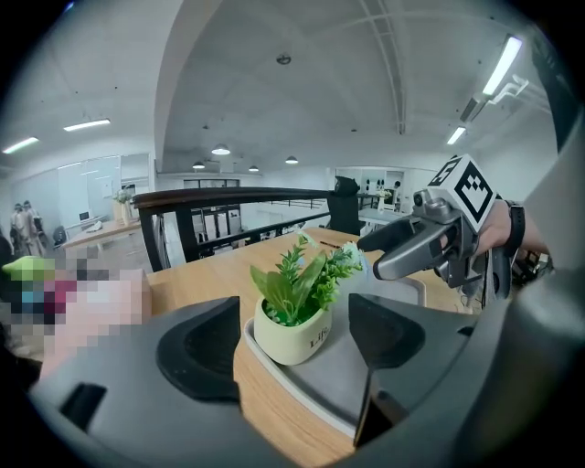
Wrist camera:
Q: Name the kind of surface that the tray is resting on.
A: A wooden tabletop
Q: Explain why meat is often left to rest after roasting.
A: Resting lets the juices settle back through the meat, so it stays moist when sliced.
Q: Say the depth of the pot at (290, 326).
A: 0.5 feet
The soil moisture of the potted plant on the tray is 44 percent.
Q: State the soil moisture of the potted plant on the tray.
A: The soil moisture of the potted plant is 44 percent.
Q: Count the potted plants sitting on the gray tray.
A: One
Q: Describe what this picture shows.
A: A potted green plant sits on a gray tray on a wooden table, with a hand-held gripper carrying a black-and-white marker beside it in a large white room.
